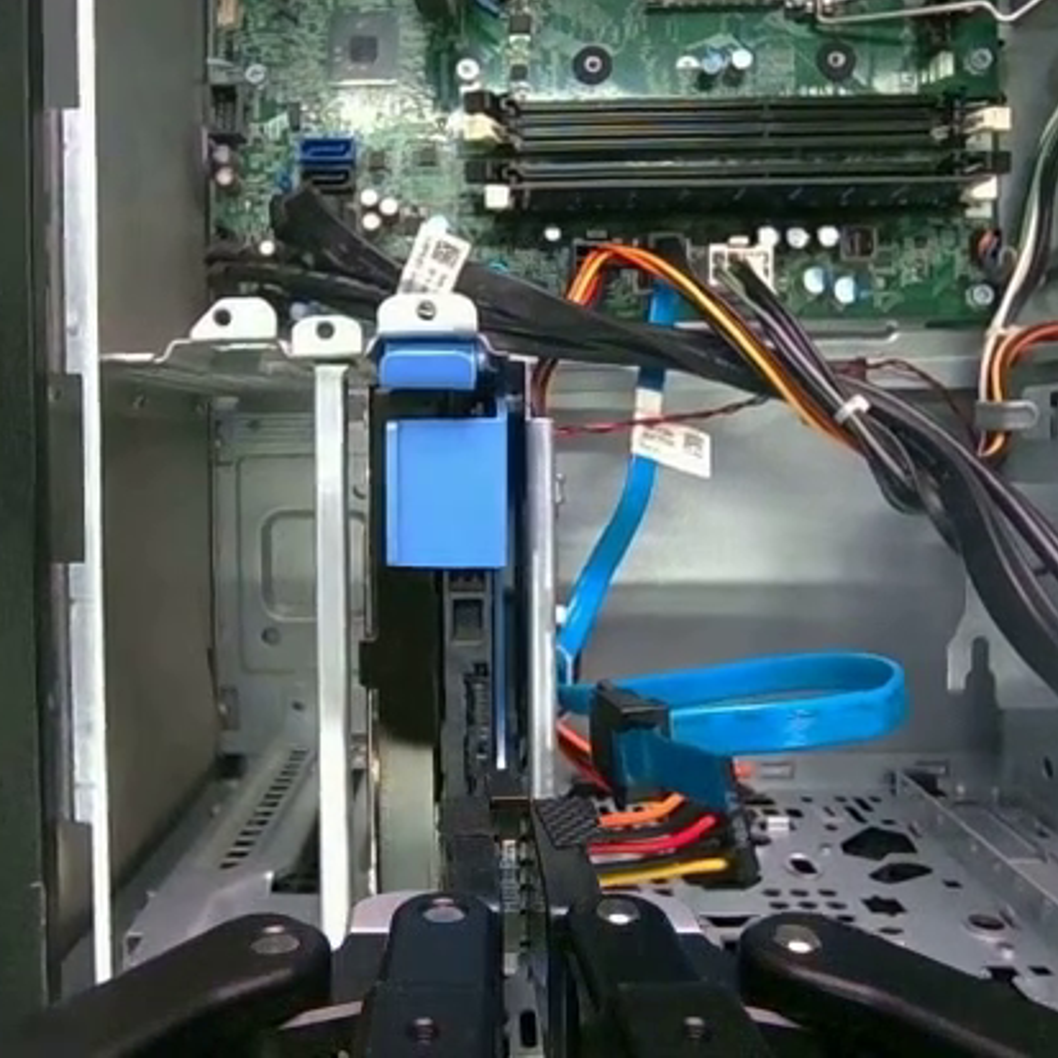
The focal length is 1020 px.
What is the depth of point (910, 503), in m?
0.26
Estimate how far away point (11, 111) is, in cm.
16.4
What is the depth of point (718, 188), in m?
0.29
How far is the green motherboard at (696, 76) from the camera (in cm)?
31.6
